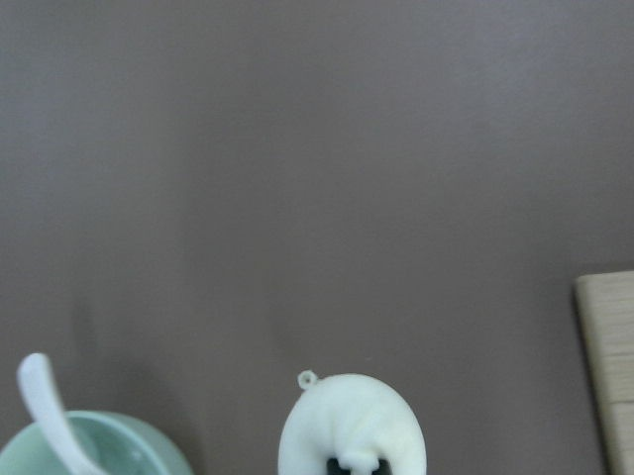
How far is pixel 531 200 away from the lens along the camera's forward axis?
26.6cm

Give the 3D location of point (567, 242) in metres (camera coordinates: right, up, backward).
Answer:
(0.140, -0.004, -0.258)

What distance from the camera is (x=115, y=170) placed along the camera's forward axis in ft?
1.112

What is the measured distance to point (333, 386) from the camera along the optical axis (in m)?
0.162

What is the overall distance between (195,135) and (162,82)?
52mm

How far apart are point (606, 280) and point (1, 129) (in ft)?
1.455

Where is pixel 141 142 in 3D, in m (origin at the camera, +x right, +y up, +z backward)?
(-0.130, 0.069, -0.337)

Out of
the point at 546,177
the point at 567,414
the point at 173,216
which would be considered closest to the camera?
the point at 567,414

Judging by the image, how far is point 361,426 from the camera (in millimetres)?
147

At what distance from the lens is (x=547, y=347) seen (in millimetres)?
252

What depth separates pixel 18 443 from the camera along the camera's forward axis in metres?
0.263

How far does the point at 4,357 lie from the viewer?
0.339 metres

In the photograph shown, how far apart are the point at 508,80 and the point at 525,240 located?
99 mm

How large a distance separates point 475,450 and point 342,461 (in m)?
0.146

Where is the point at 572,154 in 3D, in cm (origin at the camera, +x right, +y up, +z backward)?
(14.7, 4.7, -26.5)

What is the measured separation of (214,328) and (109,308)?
3.24 inches

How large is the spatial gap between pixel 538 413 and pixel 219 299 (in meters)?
0.201

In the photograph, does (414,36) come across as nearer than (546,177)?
No

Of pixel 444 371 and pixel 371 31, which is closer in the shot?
pixel 444 371

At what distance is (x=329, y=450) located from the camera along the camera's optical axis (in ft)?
0.481

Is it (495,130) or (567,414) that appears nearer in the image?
(567,414)

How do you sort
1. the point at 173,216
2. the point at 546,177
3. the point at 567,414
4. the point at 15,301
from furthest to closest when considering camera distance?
the point at 15,301 → the point at 173,216 → the point at 546,177 → the point at 567,414

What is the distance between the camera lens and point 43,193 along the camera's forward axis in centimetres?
35.2
